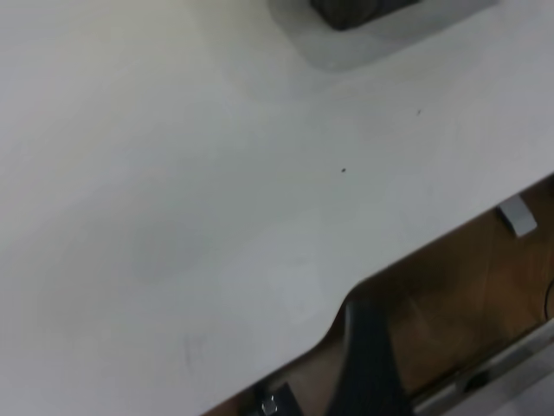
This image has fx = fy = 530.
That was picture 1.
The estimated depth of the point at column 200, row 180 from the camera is 43.7 cm.
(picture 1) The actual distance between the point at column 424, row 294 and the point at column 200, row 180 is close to 90.6 cm.
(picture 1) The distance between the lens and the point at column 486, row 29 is 50.3 cm.
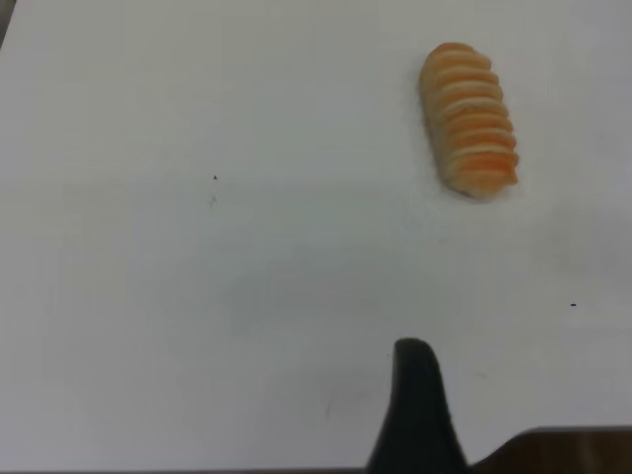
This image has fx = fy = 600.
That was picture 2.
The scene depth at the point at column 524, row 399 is 42.0 cm.
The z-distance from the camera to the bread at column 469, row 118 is 48.1 cm.
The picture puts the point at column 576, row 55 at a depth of 57.1 cm.
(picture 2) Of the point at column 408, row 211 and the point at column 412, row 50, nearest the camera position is the point at column 408, row 211.
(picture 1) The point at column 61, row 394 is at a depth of 37.4 cm.
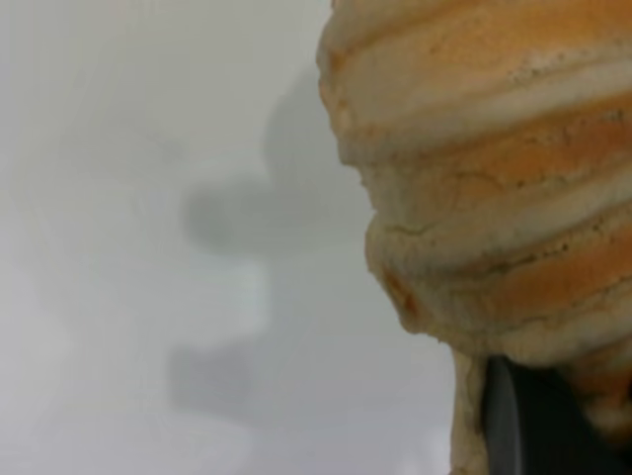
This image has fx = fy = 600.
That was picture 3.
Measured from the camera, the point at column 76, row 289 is 25.8 cm away.
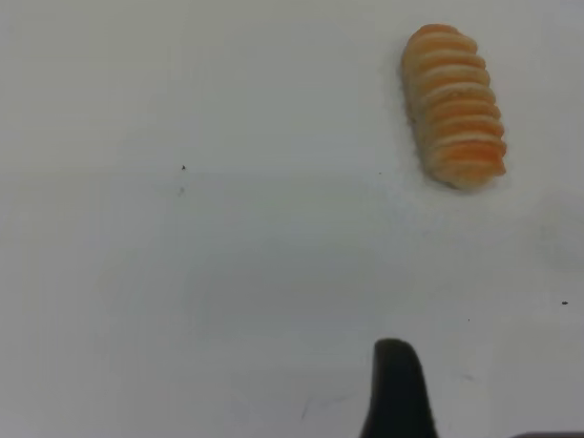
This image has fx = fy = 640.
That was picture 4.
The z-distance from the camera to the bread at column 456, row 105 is 48.2 cm.
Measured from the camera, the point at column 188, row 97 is 53.3 cm away.
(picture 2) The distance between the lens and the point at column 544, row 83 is 55.5 cm.
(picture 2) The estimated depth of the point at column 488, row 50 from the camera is 57.1 cm.
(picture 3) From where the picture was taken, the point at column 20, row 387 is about 25.7 cm away.
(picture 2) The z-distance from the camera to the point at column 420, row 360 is 11.5 cm.
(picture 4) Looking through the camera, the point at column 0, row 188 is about 48.4 cm away.
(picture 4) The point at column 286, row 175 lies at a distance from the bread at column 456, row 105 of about 13.8 cm.
